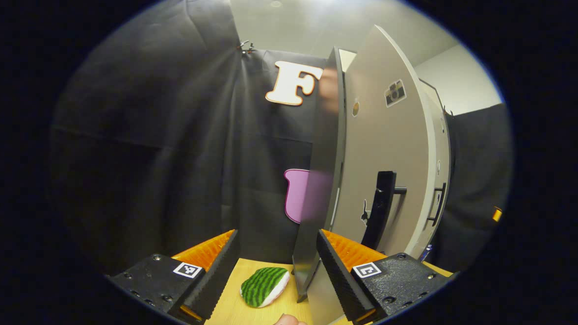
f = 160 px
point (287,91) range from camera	27 inches
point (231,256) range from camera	4 inches
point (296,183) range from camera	26 inches
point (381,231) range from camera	5 inches
